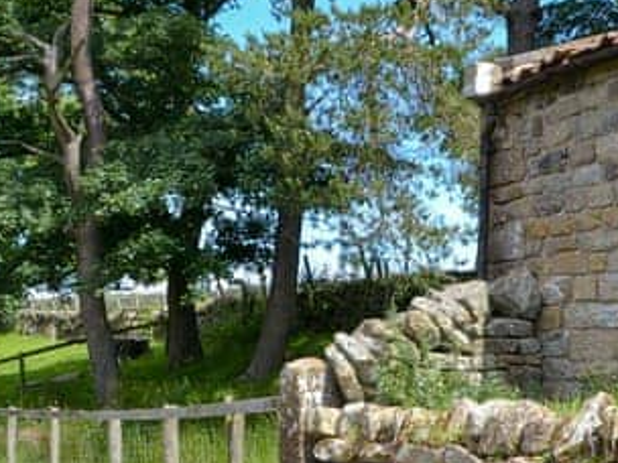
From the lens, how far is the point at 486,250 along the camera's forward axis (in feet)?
32.0

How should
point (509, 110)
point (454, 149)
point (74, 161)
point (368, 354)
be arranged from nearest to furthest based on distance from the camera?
point (368, 354), point (509, 110), point (454, 149), point (74, 161)

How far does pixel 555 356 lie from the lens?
29.3 ft

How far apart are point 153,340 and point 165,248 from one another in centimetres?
934

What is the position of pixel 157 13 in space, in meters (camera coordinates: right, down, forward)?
(-2.33, -3.39, 17.46)

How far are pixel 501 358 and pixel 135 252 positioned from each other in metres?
7.72

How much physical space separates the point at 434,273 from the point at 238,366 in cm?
596

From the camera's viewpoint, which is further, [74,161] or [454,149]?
[74,161]

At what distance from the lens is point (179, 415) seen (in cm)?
869

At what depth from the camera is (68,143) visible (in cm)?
1674

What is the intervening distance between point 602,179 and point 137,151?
8.85 meters

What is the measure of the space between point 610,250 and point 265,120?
644 cm

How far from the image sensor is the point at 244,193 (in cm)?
1643

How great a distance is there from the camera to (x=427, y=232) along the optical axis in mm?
12646

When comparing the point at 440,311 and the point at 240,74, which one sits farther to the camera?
the point at 240,74

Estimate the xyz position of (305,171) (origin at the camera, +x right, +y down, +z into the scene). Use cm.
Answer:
(-3, -75, 1369)

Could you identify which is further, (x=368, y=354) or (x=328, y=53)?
(x=328, y=53)

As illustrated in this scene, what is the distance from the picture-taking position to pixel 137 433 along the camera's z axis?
10.4 m

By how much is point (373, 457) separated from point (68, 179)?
11151 millimetres

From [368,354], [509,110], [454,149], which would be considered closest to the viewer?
[368,354]

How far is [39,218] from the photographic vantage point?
15805 mm

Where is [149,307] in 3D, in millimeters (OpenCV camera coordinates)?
(-4549, 2207, 31895)

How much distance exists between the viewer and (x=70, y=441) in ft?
37.6
